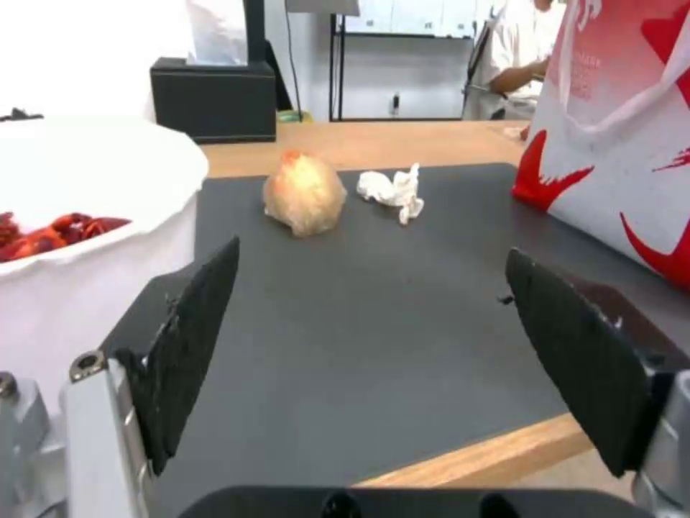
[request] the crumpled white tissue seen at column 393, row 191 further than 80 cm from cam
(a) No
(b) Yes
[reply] a
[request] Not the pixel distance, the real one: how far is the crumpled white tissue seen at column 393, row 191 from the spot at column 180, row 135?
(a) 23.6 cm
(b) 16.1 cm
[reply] a
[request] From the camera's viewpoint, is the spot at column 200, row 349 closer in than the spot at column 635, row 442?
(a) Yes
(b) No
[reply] b
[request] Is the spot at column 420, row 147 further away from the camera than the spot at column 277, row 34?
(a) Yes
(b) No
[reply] b
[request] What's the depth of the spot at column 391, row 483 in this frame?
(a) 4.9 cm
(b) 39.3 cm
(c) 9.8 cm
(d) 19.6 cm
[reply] d
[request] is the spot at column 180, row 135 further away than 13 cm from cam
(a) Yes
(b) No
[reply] a
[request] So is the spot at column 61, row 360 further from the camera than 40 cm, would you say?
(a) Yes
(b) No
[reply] b
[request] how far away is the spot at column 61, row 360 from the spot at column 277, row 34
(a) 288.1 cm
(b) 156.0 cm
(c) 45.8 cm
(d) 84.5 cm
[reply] a
